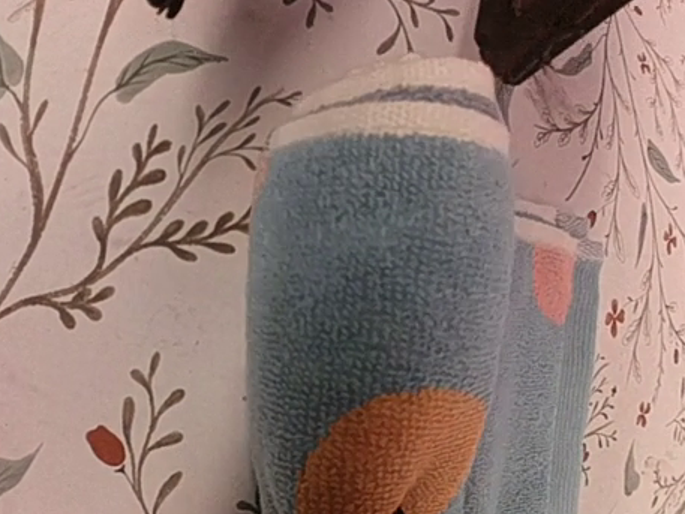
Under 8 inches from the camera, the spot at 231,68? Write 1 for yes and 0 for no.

1

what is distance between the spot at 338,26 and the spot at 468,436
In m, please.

~0.111 metres.

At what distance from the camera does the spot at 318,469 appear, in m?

~0.074 metres.

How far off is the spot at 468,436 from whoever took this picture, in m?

~0.082 metres.

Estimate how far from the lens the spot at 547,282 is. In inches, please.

~5.7 inches.

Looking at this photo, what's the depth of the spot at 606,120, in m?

~0.189 metres.

